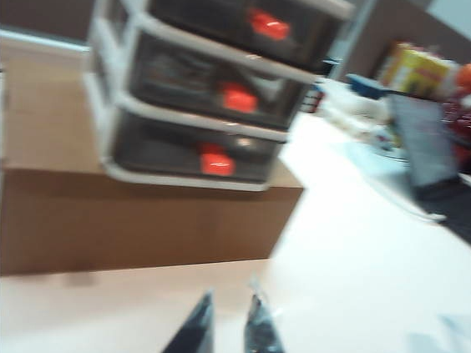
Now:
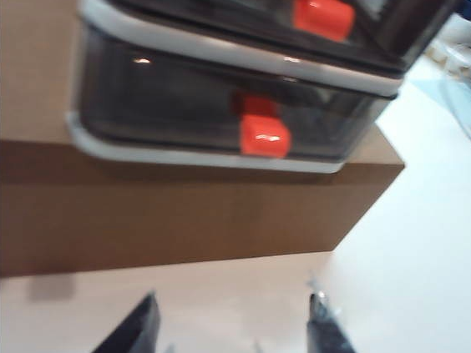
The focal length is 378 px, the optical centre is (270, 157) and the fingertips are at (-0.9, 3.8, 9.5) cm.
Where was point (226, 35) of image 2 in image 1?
[191, 111]
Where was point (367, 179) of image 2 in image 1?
[282, 197]
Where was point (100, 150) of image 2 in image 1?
[124, 176]
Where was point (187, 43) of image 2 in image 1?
[172, 116]
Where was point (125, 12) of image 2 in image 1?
[141, 101]
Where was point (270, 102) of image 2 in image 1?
[217, 147]
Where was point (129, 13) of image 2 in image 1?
[143, 102]
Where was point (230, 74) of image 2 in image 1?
[196, 130]
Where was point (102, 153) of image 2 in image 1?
[125, 178]
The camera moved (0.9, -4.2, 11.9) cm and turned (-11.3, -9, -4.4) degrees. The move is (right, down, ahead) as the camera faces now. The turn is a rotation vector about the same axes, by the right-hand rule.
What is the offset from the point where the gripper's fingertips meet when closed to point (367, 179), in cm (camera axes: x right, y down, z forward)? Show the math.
In image 1: (282, 197)
Lens distortion: small
Without the rotation = (282, 197) rotated by (11.3, 9, 4.4) degrees = (342, 125)
Disparity in y = 125 - 179 = -54 px
Pixels from centre = 125 - 157 = -32 px
Depth = (focal length × move down - pixels from centre × move ahead) / disparity = (378 × (-4.2) - (-32) × 11.9) / (-54) = (-1587.6 - (-380.8)) / (-54) = -1206.8 / (-54) = 22.3 cm
Right of the camera = (x - centre x) × depth / focal length = (367 - 270) × 22.3 / 378 = 5.7 cm
Down from the camera = (y - centre y) × depth / focal length = (179 - 157) × 22.3 / 378 = 1.3 cm
Offset = (right, down, depth) - fingertips = (5.7, 1.3, 22.3) - (-0.9, 3.8, 9.5) = (6.6, -2.5, 12.8) cm
Is that point where the fingertips would close? no
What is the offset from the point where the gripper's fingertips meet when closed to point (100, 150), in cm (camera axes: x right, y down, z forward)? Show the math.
In image 1: (124, 176)
Lens distortion: small
Without the rotation = (124, 176) rotated by (11.3, 9, 4.4) degrees = (189, 93)
Disparity in x = 189 - 100 = 89 px
Pixels from centre = 189 - 270 = -81 px
Depth = (focal length × move right - pixels from centre × move ahead) / disparity = (378 × 0.9 - (-81) × 11.9) / 89 = (340.2 - (-963.9)) / 89 = 1304.1 / 89 = 14.7 cm
Right of the camera = (x - centre x) × depth / focal length = (100 - 270) × 14.7 / 378 = -6.6 cm
Down from the camera = (y - centre y) × depth / focal length = (150 - 157) × 14.7 / 378 = -0.3 cm
Offset = (right, down, depth) - fingertips = (-6.6, -0.3, 14.7) - (-0.9, 3.8, 9.5) = (-5.7, -4.1, 5.2) cm
Is that point where the fingertips would close? no
